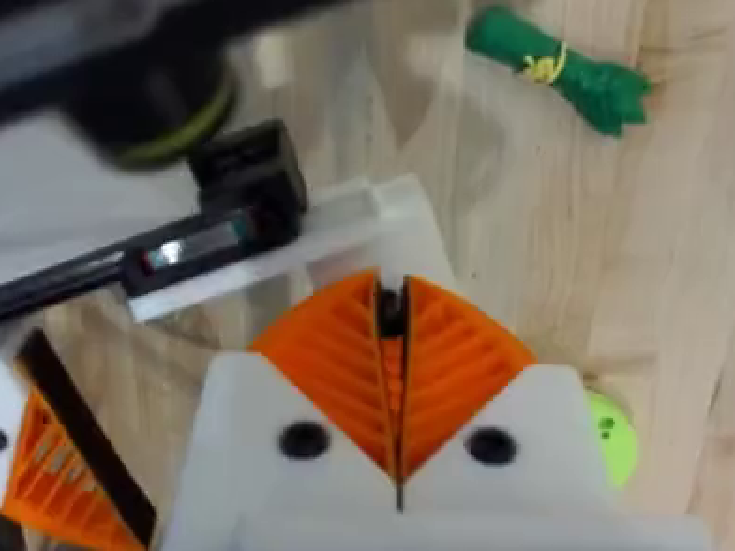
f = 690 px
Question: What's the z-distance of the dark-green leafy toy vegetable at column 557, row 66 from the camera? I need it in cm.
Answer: 33.2 cm

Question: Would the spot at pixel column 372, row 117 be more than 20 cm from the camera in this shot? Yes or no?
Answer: yes

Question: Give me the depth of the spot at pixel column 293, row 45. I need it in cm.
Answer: 34.3 cm

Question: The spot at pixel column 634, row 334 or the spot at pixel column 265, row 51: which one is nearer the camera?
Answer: the spot at pixel column 265, row 51

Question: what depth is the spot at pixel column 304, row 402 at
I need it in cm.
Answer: 14.8 cm

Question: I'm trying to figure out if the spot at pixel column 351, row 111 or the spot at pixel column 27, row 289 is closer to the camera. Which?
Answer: the spot at pixel column 27, row 289

